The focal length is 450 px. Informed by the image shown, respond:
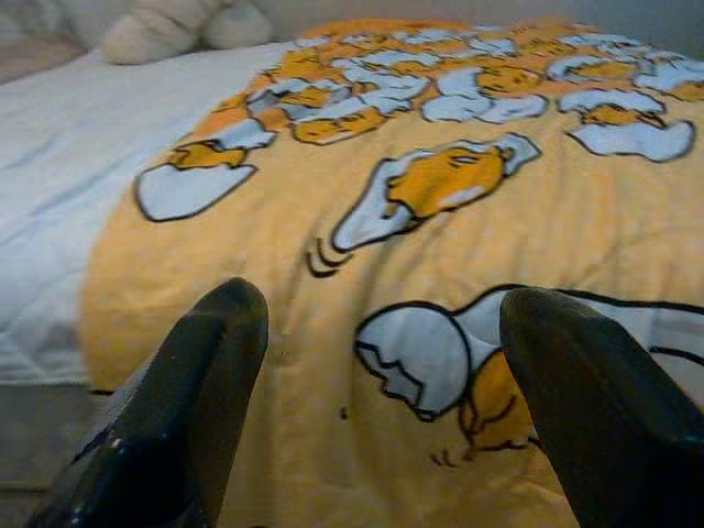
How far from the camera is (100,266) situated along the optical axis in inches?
16.03

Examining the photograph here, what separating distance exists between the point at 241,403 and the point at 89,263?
1.320 feet

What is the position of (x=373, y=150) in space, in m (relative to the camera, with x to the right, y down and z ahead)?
(0.023, -0.125, 0.499)

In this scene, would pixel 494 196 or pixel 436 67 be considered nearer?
pixel 494 196

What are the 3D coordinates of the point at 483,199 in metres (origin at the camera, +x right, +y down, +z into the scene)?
(0.118, -0.055, 0.399)

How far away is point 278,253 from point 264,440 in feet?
0.55

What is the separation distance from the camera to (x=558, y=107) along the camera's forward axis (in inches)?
22.37

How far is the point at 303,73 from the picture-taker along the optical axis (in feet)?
2.86

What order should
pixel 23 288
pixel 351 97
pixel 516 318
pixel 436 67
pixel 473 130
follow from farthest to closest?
1. pixel 436 67
2. pixel 351 97
3. pixel 473 130
4. pixel 23 288
5. pixel 516 318

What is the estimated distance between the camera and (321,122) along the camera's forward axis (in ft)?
1.97

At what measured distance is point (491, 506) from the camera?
0.41 m

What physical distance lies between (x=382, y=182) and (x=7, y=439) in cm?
47.5

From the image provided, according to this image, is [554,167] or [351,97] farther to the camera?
[351,97]

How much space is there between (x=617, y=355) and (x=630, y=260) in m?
0.33

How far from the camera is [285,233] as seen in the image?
1.260 ft

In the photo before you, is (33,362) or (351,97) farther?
(351,97)

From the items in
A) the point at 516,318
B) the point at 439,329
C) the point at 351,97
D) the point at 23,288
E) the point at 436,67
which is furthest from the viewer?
the point at 436,67

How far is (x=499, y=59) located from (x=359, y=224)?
2.081ft

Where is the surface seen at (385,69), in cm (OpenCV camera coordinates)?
(6.2, -36.6, 84.5)

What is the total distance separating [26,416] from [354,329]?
35.2cm

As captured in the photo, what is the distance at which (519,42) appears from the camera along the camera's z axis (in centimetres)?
94.6

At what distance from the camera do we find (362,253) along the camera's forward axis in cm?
36.2

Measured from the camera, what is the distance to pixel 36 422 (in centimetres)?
44.3
